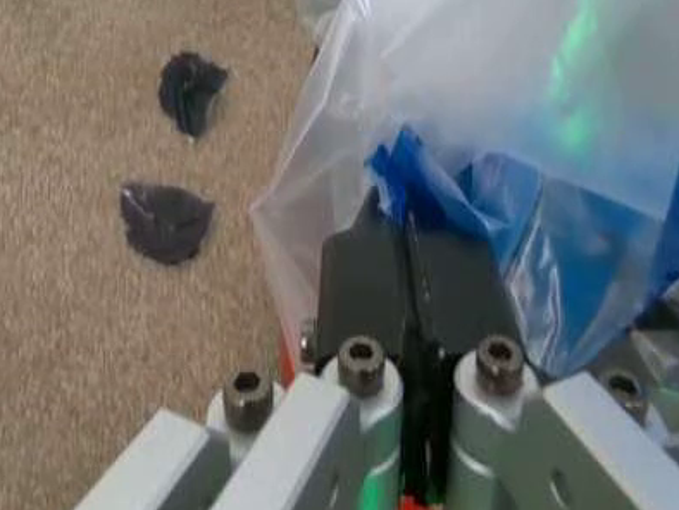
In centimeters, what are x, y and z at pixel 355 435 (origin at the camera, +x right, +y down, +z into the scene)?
(0.2, 1.9, 8.2)

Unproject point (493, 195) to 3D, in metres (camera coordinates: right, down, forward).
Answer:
(0.034, -0.010, 0.124)

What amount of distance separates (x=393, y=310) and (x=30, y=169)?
359 mm

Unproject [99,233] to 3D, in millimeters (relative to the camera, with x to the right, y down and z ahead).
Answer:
(-160, -11, 374)

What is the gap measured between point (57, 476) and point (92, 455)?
0.018m

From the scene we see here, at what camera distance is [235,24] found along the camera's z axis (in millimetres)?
477

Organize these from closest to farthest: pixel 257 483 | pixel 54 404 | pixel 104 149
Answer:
pixel 257 483, pixel 54 404, pixel 104 149

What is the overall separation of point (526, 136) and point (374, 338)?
5.3 centimetres

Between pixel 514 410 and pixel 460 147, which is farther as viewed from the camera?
pixel 460 147

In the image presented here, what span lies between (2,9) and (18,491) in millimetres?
282

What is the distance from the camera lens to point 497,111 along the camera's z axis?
12.2 cm

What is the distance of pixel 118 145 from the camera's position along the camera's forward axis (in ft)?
1.325

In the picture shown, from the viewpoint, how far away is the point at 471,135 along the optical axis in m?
0.122

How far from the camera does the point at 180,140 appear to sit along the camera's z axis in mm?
419

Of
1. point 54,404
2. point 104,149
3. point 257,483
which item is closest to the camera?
point 257,483

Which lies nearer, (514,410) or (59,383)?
(514,410)

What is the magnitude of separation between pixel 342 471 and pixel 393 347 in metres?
0.021

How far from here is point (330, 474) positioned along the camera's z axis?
0.075m

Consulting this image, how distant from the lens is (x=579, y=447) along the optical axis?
70 millimetres

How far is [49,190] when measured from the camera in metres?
0.377

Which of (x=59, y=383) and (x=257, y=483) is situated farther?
(x=59, y=383)

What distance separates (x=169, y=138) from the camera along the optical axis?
41.7 cm
